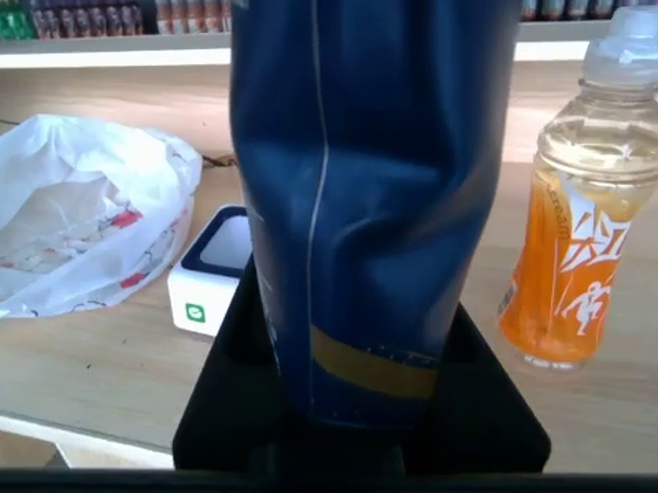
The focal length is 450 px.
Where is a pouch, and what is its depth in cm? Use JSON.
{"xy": [373, 178], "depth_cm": 4.9}
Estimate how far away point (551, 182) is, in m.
0.26
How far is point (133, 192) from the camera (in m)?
0.58
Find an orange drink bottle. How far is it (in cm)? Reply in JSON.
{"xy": [586, 218], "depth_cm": 24.9}
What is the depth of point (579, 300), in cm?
28.4
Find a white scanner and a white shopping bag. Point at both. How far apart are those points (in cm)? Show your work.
White scanner: at (214, 267), depth ≈ 36.9 cm
White shopping bag: at (29, 234), depth ≈ 54.8 cm
Offset in the image plane ≈ 26.2 cm
Depth offset = 54.8 − 36.9 = 17.9 cm
Straight-line distance = √(offset in the image plane² + depth offset²) = √(26.2² + 17.9²) = 31.7 cm
